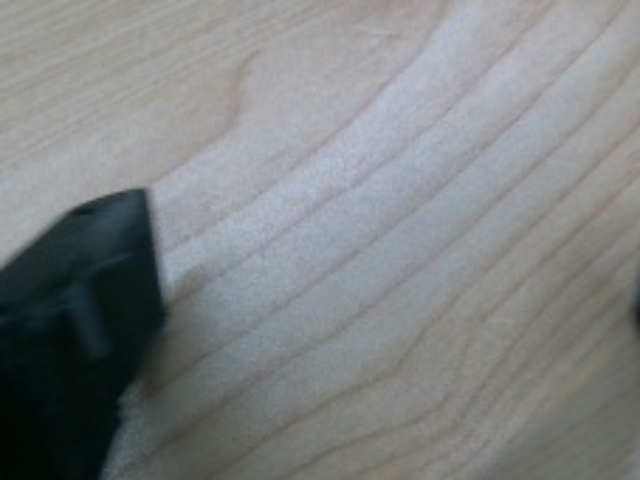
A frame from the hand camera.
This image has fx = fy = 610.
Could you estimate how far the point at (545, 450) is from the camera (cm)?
Estimated at 9.5 cm.

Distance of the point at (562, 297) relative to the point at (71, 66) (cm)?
approx 10.5 cm

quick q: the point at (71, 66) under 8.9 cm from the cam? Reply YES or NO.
NO.

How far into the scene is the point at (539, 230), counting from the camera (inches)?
That's 4.3 in.

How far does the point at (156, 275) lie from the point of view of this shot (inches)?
3.6 in from the camera.

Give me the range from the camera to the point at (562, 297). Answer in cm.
Approximately 10.4 cm.

